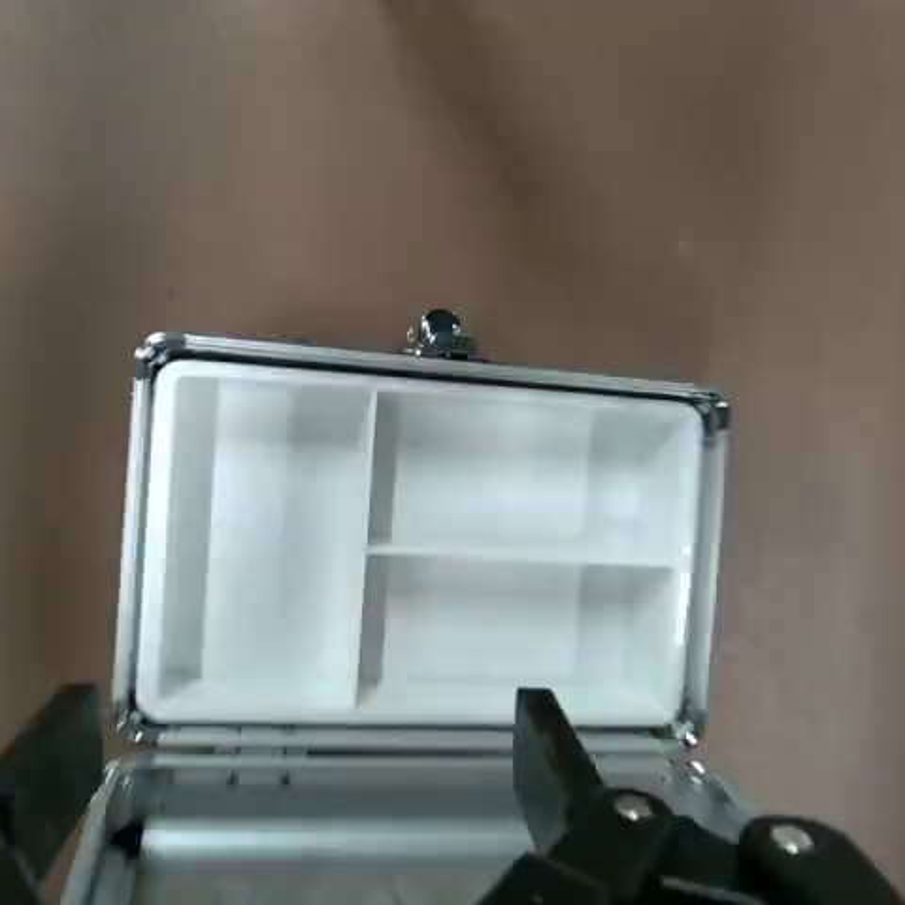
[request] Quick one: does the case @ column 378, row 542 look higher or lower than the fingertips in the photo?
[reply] higher
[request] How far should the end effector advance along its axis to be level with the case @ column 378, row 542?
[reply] 17.2 cm
